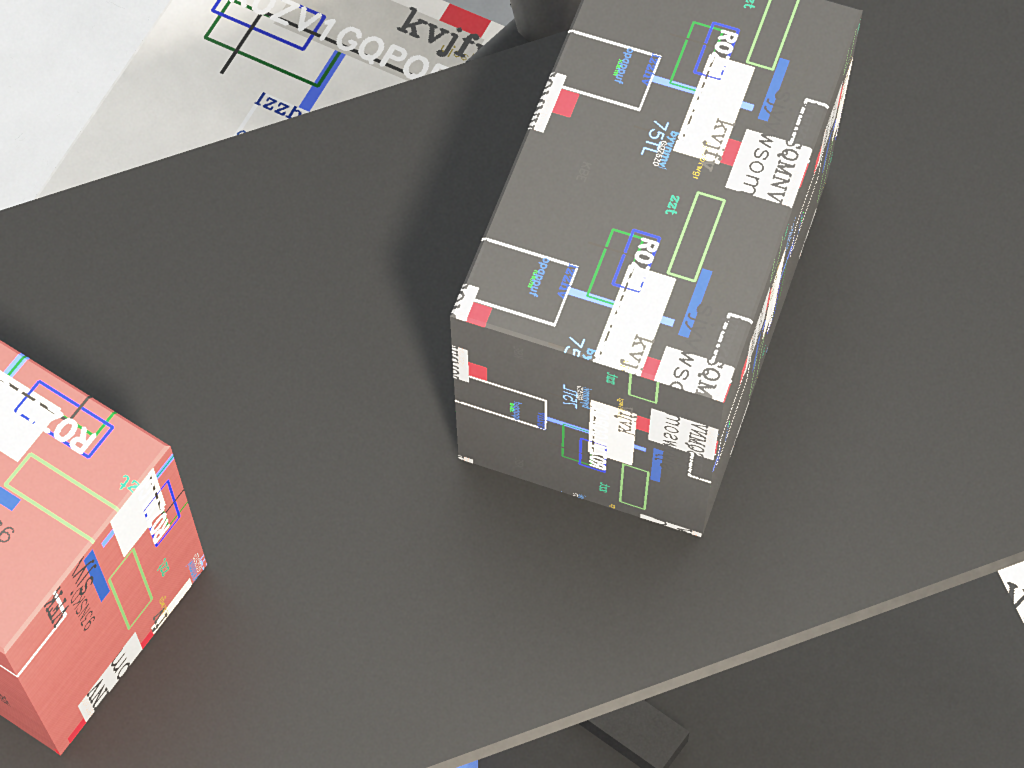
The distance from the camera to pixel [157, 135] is 1035 mm.
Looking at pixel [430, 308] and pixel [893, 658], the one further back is pixel [893, 658].
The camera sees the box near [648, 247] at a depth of 577 mm.
